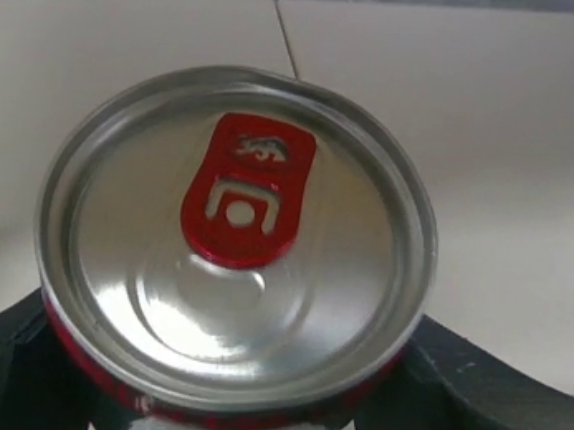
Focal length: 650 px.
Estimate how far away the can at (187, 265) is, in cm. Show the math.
Real size ≈ 5.1 cm
Edge pixels: (55, 161), (359, 400)
Size in pixels = √((359 - 55)² + (400 - 161)²) = 387 px
Distance from the camera = focal length × real size / size in pixels = 650 × 5.1 / 387 = 8.6 cm
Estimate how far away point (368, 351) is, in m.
0.08
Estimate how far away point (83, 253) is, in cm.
8.3
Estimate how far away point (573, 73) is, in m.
0.36
